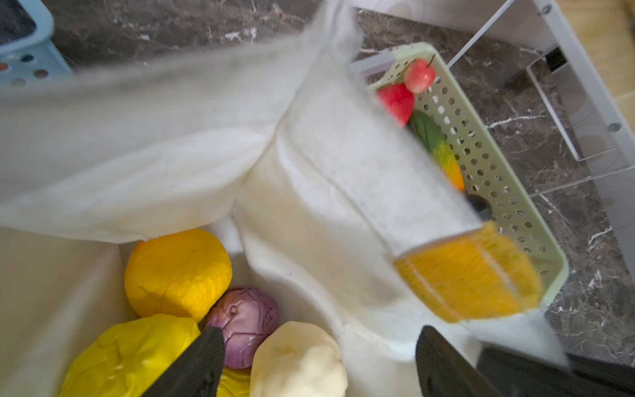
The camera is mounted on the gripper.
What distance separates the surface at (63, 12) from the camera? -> Around 10.3 inches
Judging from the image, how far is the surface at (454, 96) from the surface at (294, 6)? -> Around 10.1 inches
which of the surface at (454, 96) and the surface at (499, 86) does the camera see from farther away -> The surface at (499, 86)
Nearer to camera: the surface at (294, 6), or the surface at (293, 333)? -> The surface at (293, 333)
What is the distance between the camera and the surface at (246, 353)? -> Around 6.8 inches
